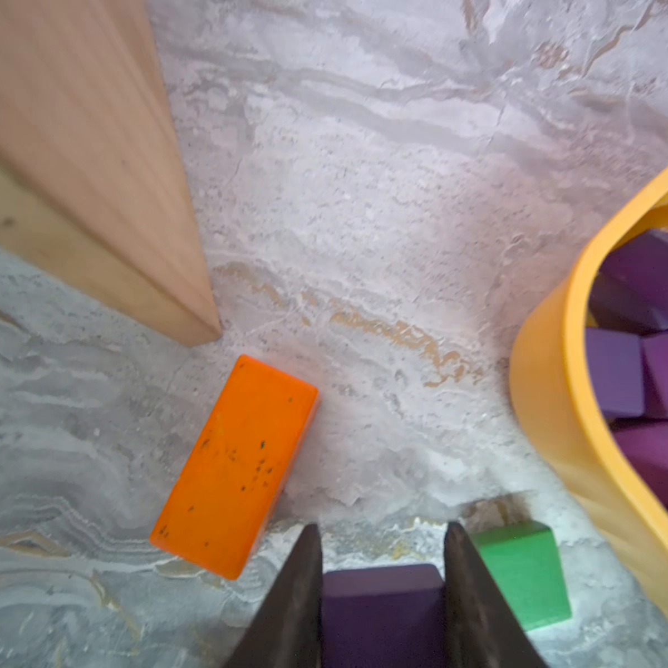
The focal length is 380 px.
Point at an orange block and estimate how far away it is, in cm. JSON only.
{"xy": [236, 462], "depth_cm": 12.0}
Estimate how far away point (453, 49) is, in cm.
20.6
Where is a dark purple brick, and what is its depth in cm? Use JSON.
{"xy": [383, 612], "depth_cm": 8.0}
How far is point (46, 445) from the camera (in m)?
0.139
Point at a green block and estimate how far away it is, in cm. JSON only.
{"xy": [525, 573], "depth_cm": 13.6}
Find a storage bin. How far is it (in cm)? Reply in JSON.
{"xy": [554, 369], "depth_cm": 11.2}
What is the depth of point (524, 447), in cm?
16.1
